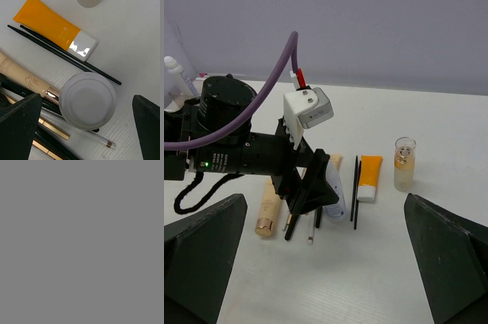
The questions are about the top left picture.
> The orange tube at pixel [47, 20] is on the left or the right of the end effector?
left
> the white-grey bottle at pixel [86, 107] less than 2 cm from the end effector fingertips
Nope
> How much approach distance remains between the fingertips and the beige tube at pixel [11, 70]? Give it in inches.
2.8
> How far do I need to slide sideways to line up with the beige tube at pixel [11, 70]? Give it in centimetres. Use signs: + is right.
-10.1
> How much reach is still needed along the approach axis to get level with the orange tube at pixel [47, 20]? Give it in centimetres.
12.7
